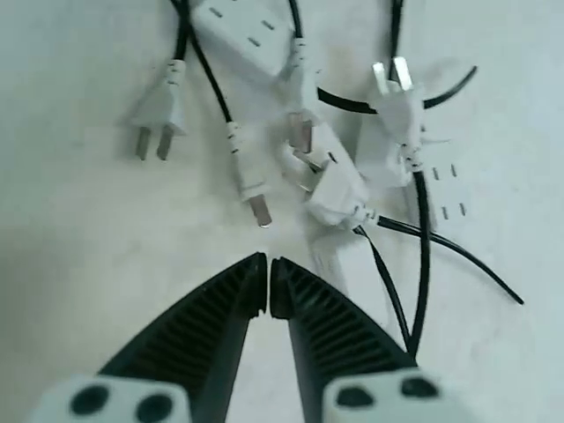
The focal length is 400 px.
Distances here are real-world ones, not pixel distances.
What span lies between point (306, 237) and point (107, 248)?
9.6 cm

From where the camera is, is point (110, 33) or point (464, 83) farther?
point (464, 83)

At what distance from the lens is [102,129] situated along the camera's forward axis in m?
0.18

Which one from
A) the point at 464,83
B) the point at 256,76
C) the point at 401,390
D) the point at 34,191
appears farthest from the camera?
the point at 464,83

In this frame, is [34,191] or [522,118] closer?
[34,191]

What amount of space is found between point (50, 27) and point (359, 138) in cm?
15.3

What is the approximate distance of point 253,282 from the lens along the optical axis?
0.12 m

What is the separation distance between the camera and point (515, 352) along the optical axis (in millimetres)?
250

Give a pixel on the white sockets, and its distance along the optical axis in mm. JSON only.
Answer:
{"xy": [242, 31], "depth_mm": 187}

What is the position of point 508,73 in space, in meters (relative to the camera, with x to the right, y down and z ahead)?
(0.141, -0.090, 0.259)

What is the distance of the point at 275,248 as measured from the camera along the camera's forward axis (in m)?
0.21

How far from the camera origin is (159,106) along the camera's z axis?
18.8 centimetres

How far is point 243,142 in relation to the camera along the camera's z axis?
0.665 ft

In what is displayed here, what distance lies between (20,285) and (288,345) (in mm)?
126

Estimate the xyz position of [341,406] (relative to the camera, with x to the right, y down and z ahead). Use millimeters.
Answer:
(9, 35, 71)

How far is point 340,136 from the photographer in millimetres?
219

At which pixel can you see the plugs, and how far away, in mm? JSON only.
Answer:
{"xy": [159, 110], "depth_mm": 187}

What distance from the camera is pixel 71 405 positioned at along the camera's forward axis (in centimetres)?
6.9

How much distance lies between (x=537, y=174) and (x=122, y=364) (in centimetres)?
27.1
